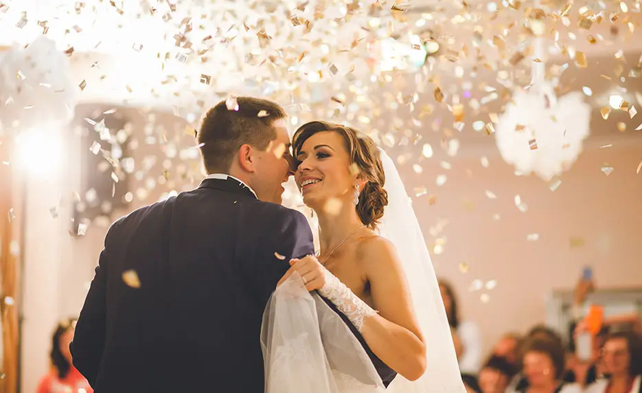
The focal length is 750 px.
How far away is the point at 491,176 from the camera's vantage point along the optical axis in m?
8.29

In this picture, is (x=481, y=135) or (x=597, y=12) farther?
(x=481, y=135)

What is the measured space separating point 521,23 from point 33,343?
499 centimetres

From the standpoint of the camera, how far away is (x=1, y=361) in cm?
647

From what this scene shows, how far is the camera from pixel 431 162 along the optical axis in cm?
836

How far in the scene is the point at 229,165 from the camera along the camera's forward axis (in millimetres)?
2213

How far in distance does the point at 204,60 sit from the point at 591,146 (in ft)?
19.1

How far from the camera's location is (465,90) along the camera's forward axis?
20.8ft

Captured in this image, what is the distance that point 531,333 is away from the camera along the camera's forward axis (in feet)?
17.1

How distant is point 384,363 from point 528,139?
8.33 ft

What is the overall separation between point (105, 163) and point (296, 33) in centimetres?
229

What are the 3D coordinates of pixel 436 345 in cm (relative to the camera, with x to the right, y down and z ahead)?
(43, 56, 282)

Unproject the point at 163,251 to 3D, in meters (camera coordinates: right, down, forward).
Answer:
(-0.43, 0.15, 2.08)

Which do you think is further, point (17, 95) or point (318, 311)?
point (17, 95)

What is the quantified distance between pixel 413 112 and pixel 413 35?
2.30m

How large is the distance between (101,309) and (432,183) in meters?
6.46

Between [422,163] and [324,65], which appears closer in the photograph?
[324,65]

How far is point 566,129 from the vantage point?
443 centimetres

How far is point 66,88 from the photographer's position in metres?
3.61

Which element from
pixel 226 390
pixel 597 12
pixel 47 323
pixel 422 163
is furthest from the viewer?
pixel 422 163

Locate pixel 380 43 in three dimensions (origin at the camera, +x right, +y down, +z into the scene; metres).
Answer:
(0.41, -1.07, 5.28)

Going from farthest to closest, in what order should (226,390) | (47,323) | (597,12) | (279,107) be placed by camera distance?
(47,323)
(597,12)
(279,107)
(226,390)

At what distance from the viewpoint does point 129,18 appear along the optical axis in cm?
534
